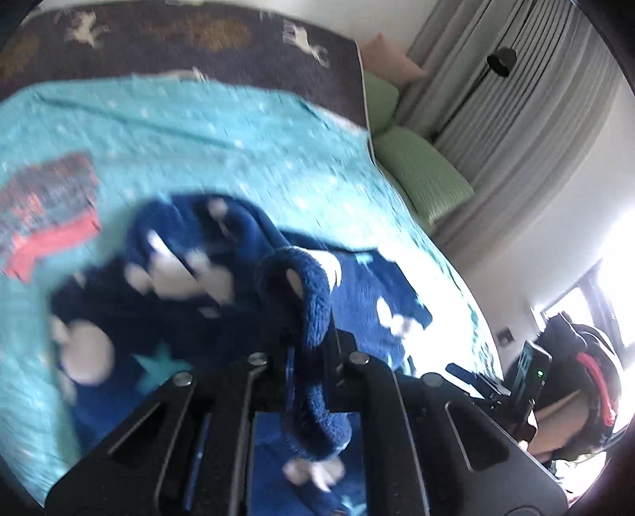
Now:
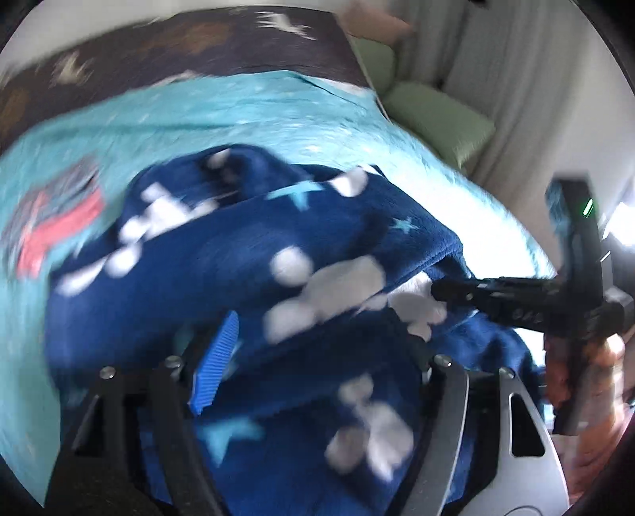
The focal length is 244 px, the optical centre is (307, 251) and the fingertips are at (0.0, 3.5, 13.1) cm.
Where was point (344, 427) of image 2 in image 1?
[295, 456]
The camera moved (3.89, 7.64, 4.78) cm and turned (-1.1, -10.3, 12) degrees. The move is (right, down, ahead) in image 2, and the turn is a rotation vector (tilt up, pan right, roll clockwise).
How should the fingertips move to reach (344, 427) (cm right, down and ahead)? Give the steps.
Same point in image 1: (295, 456)
Lens distortion: too large to triangulate
Depth ≈ 12.4 cm
Right of the camera ≈ 2.4 cm
Down from the camera ≈ 11.2 cm
Offset = (right, down, depth) - fingertips = (2.4, 11.2, 12.4) - (0.0, 3.5, 13.1) = (2.4, 7.7, -0.7) cm
Would the fingertips close on that exact spot? no
